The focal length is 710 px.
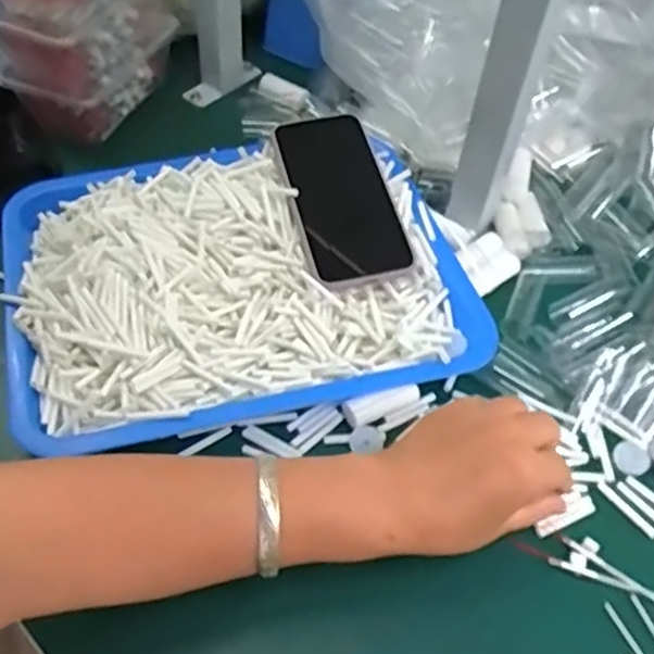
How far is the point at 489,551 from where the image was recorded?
42.0 centimetres

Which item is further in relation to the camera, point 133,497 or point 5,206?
point 5,206

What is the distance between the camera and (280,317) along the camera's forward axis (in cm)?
50.2

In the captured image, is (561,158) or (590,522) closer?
(590,522)

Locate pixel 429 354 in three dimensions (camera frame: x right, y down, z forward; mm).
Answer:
(68, 18, 492)

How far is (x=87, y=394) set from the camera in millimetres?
443

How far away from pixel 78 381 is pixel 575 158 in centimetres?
44.4

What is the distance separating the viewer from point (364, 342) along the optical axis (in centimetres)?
50.6

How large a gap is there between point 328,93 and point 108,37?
0.21 m

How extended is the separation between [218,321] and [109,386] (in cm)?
9.1

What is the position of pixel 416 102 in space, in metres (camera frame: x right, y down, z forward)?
(0.071, -0.180, 0.573)

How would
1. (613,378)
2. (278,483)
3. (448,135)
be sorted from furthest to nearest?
(448,135) → (613,378) → (278,483)

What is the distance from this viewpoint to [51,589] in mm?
322

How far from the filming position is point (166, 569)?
0.35m

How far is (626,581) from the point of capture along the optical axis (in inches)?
17.07

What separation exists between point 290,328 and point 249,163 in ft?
0.48

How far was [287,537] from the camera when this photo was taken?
36.0 centimetres

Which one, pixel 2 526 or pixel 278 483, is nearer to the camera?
pixel 2 526

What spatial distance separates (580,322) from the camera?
54.2 cm

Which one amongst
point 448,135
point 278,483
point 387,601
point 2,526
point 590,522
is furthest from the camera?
point 448,135

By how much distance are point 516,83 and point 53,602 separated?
16.33 inches

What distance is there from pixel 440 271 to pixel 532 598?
0.23 m

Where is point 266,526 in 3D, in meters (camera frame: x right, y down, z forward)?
(-0.031, 0.098, 0.356)
